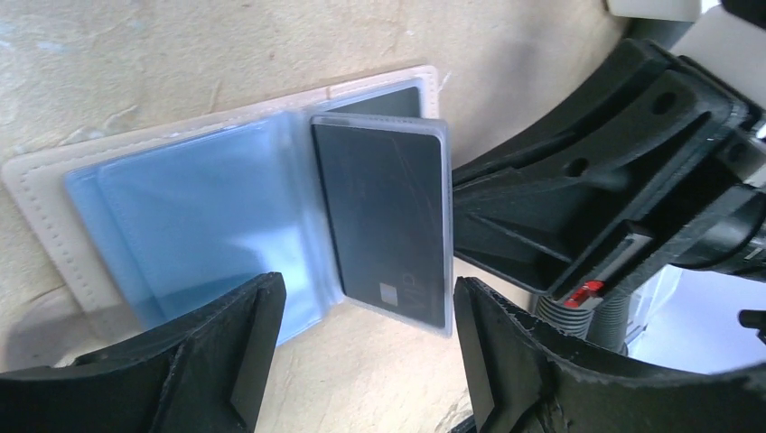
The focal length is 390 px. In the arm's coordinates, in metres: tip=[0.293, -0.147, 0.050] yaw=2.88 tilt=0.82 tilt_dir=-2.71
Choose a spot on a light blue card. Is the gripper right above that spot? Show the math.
Light blue card: at (190, 217)
Where the gripper would land: (319, 250)
Error right in the image ~ -0.049 m
Error up in the image ~ 0.025 m
Image right, in the arm's axes = (cos(yaw), sin(yaw)) = (cos(2.88), sin(2.88)) = (-0.966, 0.259)
Image up, in the arm's axes = (-sin(yaw), cos(yaw)) = (-0.259, -0.966)
Move = error right * image right + error up * image up = -0.049 * (-0.966, 0.259) + 0.025 * (-0.259, -0.966) = (0.041, -0.037) m
New position = tip + move = (0.293, -0.147) + (0.041, -0.037) = (0.334, -0.184) m
Distance to move = sqrt(0.041**2 + (-0.037)**2) = 0.055 m
Lined up (within 0.02 m)? 0.055 >= 0.02, so no
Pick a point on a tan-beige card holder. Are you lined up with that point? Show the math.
Tan-beige card holder: at (37, 193)
Where the gripper would land: (319, 250)
Error right in the image ~ -0.088 m
Error up in the image ~ 0.042 m
Image right, in the arm's axes = (cos(yaw), sin(yaw)) = (cos(2.88), sin(2.88)) = (-0.966, 0.259)
Image up, in the arm's axes = (-sin(yaw), cos(yaw)) = (-0.259, -0.966)
Move = error right * image right + error up * image up = -0.088 * (-0.966, 0.259) + 0.042 * (-0.259, -0.966) = (0.074, -0.063) m
New position = tip + move = (0.293, -0.147) + (0.074, -0.063) = (0.367, -0.210) m
Distance to move = sqrt(0.074**2 + (-0.063)**2) = 0.097 m
Lined up (within 0.02 m)? 0.097 >= 0.02, so no
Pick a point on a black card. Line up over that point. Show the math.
Black card: at (384, 217)
Where the gripper would land: (319, 250)
Error right in the image ~ 0.012 m
Error up in the image ~ 0.022 m
Image right, in the arm's axes = (cos(yaw), sin(yaw)) = (cos(2.88), sin(2.88)) = (-0.966, 0.259)
Image up, in the arm's axes = (-sin(yaw), cos(yaw)) = (-0.259, -0.966)
Move = error right * image right + error up * image up = 0.012 * (-0.966, 0.259) + 0.022 * (-0.259, -0.966) = (-0.017, -0.018) m
New position = tip + move = (0.293, -0.147) + (-0.017, -0.018) = (0.276, -0.165) m
Distance to move = sqrt((-0.017)**2 + (-0.018)**2) = 0.025 m
Lined up before the move (within 0.02 m)? 0.025 >= 0.02, so no
